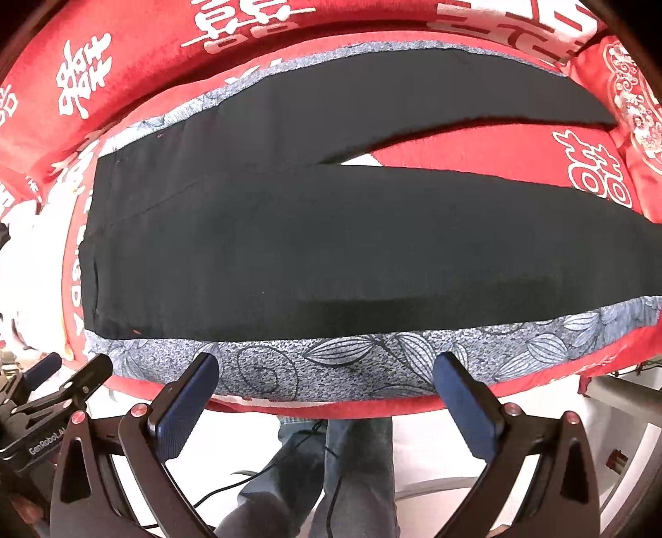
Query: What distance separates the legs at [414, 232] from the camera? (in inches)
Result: 6.8 inches
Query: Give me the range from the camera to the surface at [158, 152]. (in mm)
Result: 256 millimeters
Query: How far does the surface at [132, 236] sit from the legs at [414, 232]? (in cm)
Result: 30.8 centimeters
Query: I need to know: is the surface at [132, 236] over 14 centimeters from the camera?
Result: yes
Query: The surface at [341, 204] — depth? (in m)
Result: 0.189 meters
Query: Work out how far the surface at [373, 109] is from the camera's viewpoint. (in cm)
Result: 19.0 centimeters
